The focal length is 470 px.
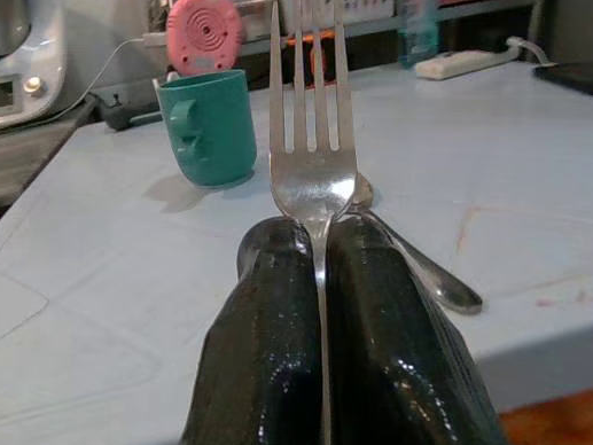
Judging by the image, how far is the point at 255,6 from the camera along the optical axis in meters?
0.861

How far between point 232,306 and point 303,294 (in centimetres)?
1.1

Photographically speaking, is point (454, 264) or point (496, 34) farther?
point (496, 34)

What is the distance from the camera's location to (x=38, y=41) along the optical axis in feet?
2.866

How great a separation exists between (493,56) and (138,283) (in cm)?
71.3

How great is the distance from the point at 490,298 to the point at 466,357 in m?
0.197

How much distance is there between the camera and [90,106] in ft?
3.296

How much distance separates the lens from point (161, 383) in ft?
0.708

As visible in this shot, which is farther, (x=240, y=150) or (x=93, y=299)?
(x=240, y=150)

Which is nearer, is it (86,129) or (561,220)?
(561,220)

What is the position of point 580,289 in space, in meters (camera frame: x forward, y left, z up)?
(0.245, -0.143, -0.034)

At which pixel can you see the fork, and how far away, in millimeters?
[312, 163], 120 millimeters

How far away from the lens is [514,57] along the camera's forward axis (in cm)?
78.8

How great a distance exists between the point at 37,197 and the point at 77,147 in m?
0.222

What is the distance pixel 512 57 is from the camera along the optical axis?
78.6 cm

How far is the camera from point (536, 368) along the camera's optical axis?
0.226 meters

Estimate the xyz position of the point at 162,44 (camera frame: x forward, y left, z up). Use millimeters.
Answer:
(913, 270, 358)

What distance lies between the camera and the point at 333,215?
0.113 m
